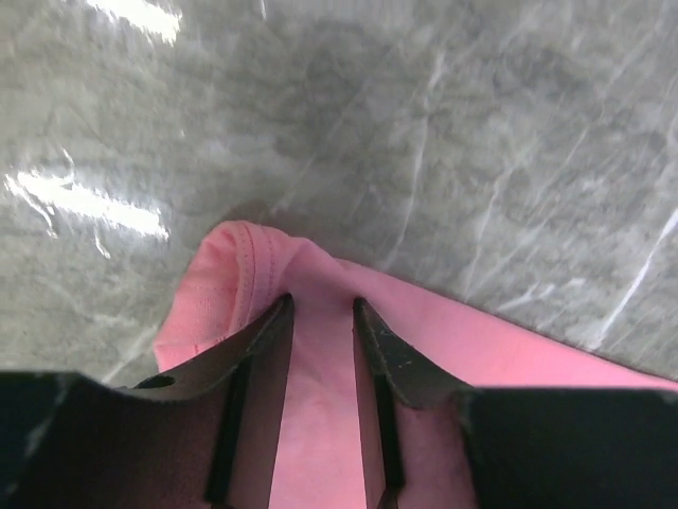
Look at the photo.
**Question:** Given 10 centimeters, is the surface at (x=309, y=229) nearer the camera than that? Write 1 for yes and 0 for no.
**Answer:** 0

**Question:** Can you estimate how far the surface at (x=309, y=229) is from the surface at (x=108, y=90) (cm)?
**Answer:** roughly 7.1 centimeters

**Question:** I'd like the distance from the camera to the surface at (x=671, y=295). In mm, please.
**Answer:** roughly 198 millimeters

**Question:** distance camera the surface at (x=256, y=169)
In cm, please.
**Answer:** roughly 13.0 centimeters

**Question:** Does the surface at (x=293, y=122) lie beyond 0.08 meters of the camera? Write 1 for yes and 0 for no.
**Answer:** 1

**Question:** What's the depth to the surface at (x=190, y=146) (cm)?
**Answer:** roughly 12.3 centimeters

